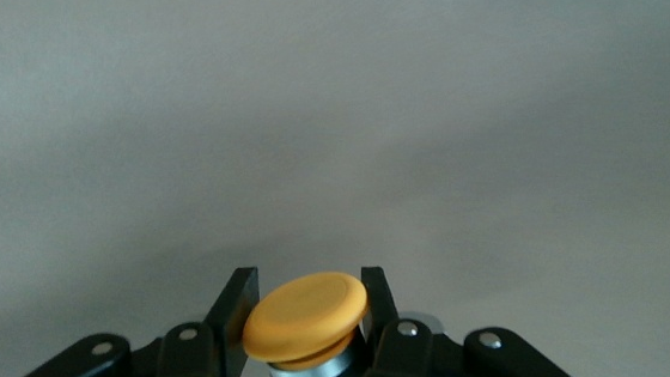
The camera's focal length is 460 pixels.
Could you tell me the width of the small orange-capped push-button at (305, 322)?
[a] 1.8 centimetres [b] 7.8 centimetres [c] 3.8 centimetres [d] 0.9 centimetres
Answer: [c]
